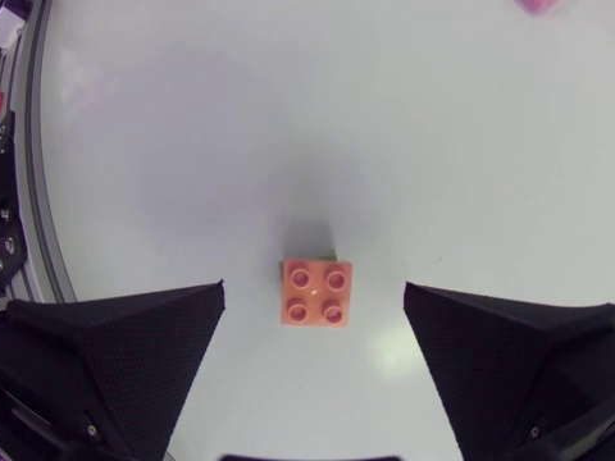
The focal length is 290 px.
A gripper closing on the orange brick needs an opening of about 31 millimeters.
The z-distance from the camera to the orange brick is 134 millimeters.
